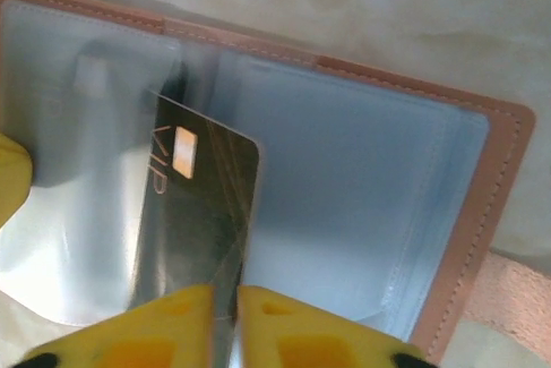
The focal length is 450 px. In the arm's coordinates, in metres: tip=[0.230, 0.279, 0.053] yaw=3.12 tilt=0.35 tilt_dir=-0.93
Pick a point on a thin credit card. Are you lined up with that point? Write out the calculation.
Thin credit card: at (204, 163)
Spot straight below the gripper: (251, 242)
Gap right in the picture ≈ -0.006 m
Gap up in the picture ≈ 0.029 m
Picture right, in the arm's axes = (cos(yaw), sin(yaw)) = (cos(3.12), sin(3.12)) = (-1.000, 0.022)
Picture up, in the arm's axes = (-sin(yaw), cos(yaw)) = (-0.022, -1.000)
Move = gap right × picture right + gap up × picture up = -0.006 × (-1.000, 0.022) + 0.029 × (-0.022, -1.000) = (0.005, -0.029) m
Goal = tip + move = (0.230, 0.279) + (0.005, -0.029) = (0.235, 0.250) m
Length of the move = √(0.005² + (-0.029)²) = 0.029 m
Lined up (within 0.02 m)? 0.029 ≥ 0.02, so no
